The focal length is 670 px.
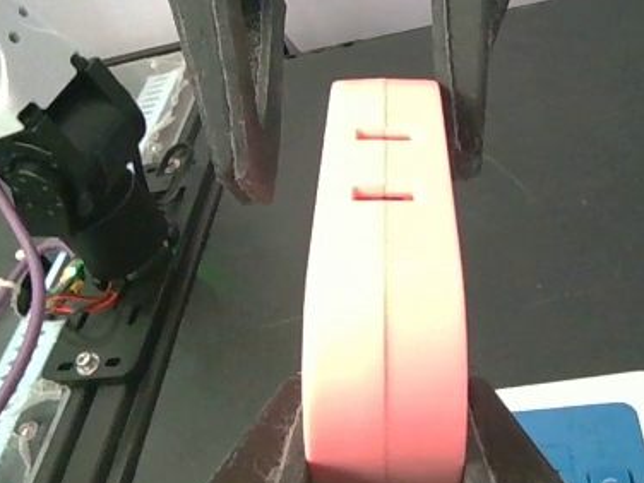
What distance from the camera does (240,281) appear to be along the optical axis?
45.4 centimetres

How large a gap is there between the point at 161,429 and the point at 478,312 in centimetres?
19.1

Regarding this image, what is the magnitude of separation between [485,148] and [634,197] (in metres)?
0.109

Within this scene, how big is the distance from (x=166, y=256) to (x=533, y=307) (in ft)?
0.816

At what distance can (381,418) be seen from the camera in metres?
0.067

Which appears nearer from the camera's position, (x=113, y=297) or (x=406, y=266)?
(x=406, y=266)

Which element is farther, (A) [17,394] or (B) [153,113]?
(B) [153,113]

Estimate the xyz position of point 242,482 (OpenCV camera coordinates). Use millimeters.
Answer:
(-7, 22, 64)

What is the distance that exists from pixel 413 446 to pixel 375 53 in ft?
1.813

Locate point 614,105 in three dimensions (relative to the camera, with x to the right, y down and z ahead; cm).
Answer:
(20.1, -9.3, 44.2)

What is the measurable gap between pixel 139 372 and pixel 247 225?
12.6cm

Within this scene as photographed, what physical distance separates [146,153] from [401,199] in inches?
21.16

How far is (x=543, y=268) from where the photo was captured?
37.7cm

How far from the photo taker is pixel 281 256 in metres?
0.457

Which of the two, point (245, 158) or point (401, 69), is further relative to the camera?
point (401, 69)

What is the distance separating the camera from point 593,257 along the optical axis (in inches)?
14.55

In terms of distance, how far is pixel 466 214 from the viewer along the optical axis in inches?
16.66

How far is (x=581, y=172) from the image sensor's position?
0.414 meters

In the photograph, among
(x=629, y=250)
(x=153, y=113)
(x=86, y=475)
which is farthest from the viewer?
(x=153, y=113)

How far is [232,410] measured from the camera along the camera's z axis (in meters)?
0.389

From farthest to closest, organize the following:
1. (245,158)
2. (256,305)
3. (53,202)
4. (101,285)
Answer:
(101,285)
(256,305)
(53,202)
(245,158)

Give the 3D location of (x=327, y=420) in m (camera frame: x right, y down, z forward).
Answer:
(0.001, 0.017, 0.067)

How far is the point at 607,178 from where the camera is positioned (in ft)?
1.319
